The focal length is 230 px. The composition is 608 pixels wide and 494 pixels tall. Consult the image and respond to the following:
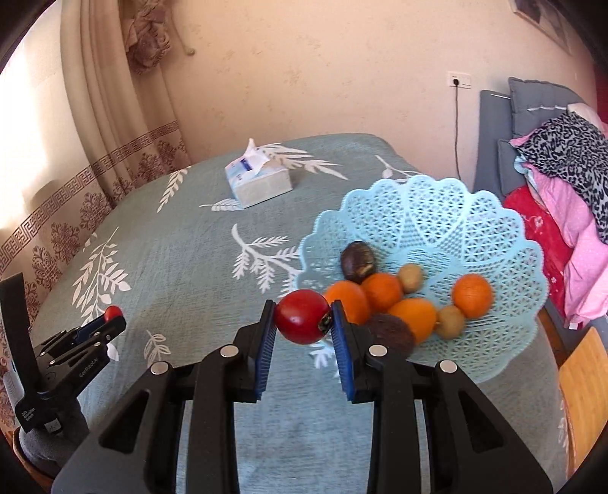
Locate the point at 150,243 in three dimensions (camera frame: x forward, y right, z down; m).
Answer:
(0.353, -0.265, -0.010)

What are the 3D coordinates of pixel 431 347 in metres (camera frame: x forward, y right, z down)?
(0.150, 0.102, 0.076)

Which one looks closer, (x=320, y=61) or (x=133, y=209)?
(x=133, y=209)

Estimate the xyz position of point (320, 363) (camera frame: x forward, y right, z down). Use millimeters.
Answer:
(171, 16, 91)

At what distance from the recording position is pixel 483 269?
174mm

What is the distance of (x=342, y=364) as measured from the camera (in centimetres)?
7.9

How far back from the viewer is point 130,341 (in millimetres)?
211

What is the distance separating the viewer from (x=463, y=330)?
5.54 inches

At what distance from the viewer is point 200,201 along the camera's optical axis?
42.7 centimetres

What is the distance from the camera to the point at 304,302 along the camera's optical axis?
0.362ft

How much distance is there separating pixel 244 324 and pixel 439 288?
18.7cm

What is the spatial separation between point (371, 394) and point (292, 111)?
117.0 cm

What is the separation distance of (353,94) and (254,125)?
1.694ft

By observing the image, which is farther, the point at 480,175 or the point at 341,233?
the point at 480,175

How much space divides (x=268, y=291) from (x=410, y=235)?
0.165 m

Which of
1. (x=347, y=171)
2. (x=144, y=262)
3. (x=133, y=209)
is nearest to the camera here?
(x=144, y=262)

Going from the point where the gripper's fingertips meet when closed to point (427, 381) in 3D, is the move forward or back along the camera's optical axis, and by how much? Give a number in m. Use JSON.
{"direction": "back", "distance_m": 0.066}

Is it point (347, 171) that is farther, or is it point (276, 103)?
point (276, 103)

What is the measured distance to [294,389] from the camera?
6.23 inches

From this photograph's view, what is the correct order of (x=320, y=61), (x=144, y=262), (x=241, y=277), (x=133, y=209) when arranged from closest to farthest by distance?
(x=241, y=277) → (x=144, y=262) → (x=133, y=209) → (x=320, y=61)

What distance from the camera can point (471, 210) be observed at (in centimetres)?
19.6

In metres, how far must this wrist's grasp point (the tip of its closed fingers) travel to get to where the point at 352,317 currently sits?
0.040

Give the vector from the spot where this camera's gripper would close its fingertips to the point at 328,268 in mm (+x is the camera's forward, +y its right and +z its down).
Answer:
(86, 24, -19)

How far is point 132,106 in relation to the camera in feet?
1.881

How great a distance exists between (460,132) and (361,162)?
3.732 feet

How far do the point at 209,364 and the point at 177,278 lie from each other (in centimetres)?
24.8

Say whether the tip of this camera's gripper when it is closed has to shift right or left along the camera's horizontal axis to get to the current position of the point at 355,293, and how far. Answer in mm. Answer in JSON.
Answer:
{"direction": "right", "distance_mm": 37}
